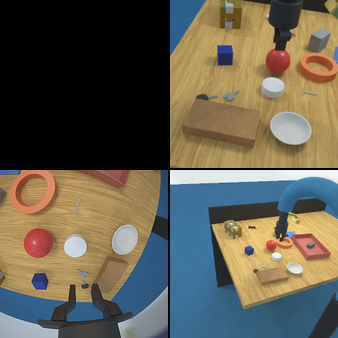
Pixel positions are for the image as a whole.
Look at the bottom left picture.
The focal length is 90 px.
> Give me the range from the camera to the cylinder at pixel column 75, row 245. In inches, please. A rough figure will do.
That's 8 inches.
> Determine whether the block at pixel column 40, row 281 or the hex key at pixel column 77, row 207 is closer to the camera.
That would be the hex key.
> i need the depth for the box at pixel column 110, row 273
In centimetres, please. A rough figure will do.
It's about 26 centimetres away.
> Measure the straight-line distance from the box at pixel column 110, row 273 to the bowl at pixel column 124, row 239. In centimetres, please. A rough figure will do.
Roughly 11 centimetres in a straight line.
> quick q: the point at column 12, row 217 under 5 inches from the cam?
no
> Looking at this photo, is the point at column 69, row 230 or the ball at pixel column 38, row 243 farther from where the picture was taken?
That would be the point at column 69, row 230.
